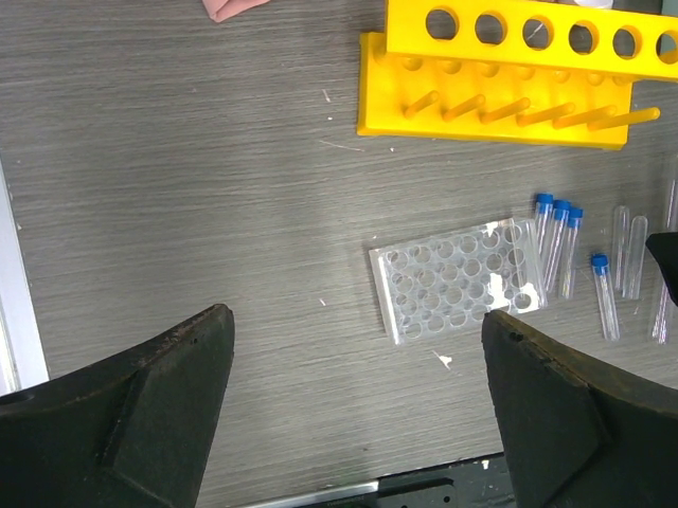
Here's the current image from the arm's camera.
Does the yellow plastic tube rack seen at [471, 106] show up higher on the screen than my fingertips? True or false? True.
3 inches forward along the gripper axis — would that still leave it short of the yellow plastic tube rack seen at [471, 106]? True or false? true
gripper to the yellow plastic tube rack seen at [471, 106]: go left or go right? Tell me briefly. For the yellow plastic tube rack seen at [471, 106], it's right.
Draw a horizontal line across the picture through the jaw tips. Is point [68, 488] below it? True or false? True.
